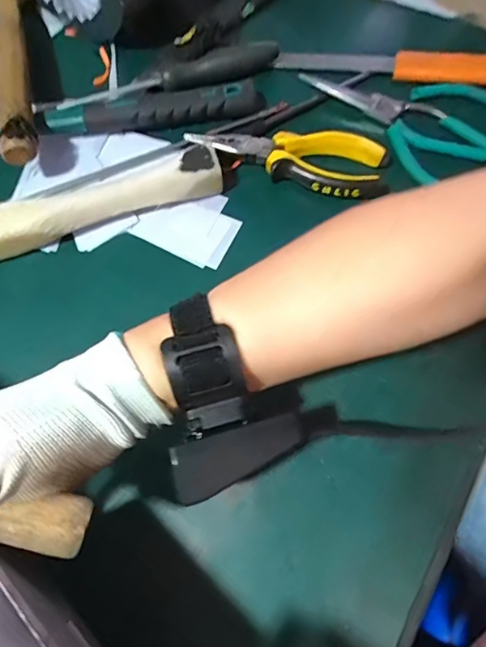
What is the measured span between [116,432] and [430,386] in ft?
0.659

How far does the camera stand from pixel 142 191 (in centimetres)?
34.4

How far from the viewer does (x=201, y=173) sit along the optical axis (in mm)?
339

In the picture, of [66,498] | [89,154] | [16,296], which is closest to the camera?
[66,498]

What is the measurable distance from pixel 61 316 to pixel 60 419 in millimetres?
152

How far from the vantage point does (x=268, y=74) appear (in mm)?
417

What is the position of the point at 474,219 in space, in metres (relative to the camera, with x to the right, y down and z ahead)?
(0.101, -0.046, 0.204)

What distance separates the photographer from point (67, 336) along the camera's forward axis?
33.5cm

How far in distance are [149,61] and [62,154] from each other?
0.121 metres

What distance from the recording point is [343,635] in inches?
10.18

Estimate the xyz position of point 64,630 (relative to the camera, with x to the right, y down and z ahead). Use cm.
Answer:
(-7.5, 12.9, 19.6)

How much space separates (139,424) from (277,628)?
0.145m

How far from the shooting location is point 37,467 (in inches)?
7.76

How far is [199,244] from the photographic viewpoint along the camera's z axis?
1.140 feet

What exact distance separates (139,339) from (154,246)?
14.3 cm

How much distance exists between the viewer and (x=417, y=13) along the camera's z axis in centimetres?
43.4

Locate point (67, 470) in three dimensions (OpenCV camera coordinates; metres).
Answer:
(-0.079, 0.066, 0.210)

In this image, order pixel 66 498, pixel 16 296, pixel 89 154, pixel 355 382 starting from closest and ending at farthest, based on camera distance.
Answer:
pixel 66 498, pixel 355 382, pixel 16 296, pixel 89 154

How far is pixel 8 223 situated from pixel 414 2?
1.350 feet

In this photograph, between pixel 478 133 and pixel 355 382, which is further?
pixel 478 133

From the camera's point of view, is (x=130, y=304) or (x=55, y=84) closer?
(x=130, y=304)

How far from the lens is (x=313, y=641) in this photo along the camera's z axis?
0.850ft

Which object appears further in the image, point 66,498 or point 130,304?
point 130,304
